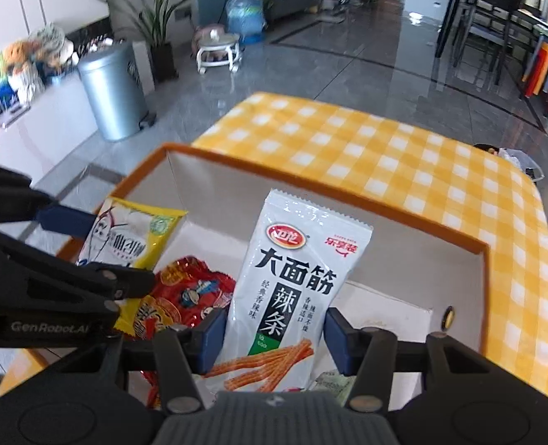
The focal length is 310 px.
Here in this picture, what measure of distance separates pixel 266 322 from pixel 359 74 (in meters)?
1.855

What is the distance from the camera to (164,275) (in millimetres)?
268

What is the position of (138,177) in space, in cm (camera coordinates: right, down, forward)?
(-11.7, -4.0, 25.0)

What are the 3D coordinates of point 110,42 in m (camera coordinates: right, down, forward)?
(-0.781, -0.879, 1.162)

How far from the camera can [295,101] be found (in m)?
0.534

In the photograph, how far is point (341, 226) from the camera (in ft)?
0.457

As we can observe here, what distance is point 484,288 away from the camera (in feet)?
0.564

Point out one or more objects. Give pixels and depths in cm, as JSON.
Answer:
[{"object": "yellow packet", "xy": [131, 240], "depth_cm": 17.3}, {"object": "metal bin", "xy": [113, 91], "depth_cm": 103.2}, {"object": "box", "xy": [391, 252], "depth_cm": 23.8}, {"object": "white spicy-strip packet", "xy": [293, 290], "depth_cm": 13.4}]

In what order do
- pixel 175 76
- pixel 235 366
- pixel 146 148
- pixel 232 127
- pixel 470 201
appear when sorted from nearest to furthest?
pixel 235 366
pixel 470 201
pixel 232 127
pixel 146 148
pixel 175 76

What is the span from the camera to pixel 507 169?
1.389 ft

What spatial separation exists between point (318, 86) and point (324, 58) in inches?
18.89

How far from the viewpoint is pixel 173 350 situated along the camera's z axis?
7.8 centimetres

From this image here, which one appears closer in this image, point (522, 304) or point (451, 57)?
point (522, 304)

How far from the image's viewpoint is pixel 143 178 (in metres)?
0.257

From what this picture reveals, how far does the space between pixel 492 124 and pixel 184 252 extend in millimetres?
1821

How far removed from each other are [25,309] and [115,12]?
1.817m

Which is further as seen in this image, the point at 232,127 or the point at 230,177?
the point at 232,127

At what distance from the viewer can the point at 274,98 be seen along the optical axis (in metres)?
0.544
